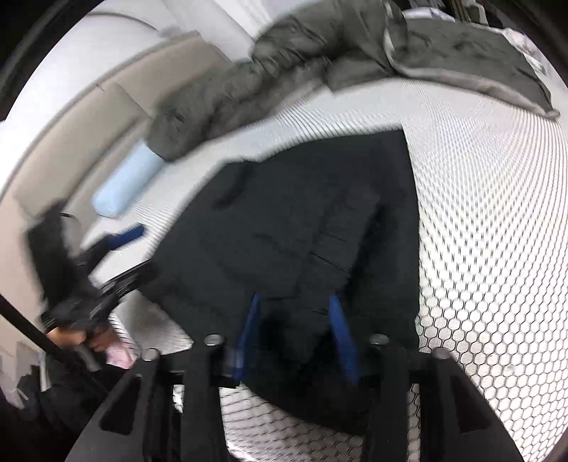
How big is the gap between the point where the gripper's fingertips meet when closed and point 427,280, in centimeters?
10.8

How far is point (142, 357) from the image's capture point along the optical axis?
0.062 m

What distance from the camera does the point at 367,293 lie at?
15.6 cm

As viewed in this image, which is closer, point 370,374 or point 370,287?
point 370,374

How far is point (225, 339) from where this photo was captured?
0.080 meters

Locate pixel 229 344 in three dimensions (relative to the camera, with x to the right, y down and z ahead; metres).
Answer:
(-0.025, 0.042, 0.079)

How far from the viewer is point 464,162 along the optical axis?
196 millimetres

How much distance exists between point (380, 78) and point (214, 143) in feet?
1.898

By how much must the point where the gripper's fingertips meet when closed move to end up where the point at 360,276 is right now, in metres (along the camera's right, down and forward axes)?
(0.053, -0.009, 0.035)

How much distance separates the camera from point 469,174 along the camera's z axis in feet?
0.602

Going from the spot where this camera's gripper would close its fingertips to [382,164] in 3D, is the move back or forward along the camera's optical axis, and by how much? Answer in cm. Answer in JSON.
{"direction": "forward", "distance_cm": 8.7}

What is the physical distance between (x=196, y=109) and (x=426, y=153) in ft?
2.302

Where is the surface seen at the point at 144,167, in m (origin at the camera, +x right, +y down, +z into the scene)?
(-0.599, -0.300, 0.707)

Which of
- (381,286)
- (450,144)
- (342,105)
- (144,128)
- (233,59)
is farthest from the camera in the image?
(233,59)

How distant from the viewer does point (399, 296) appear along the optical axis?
0.145 meters

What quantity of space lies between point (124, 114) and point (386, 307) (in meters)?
1.585

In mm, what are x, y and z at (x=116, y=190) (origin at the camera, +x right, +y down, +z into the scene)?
(-673, -193, 627)

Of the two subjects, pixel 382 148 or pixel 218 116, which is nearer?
pixel 382 148

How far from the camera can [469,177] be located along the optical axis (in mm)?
181

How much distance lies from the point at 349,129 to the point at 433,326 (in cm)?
35.6

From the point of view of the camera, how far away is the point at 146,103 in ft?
3.269

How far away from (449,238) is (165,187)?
69.4 cm

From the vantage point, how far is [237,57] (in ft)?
4.750

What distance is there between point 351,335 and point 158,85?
1.756m

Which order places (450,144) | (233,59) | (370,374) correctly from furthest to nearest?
1. (233,59)
2. (450,144)
3. (370,374)

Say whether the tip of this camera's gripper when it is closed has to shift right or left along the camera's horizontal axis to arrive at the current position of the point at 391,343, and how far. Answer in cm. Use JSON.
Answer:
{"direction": "right", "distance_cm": 3.8}

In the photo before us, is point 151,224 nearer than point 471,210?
No
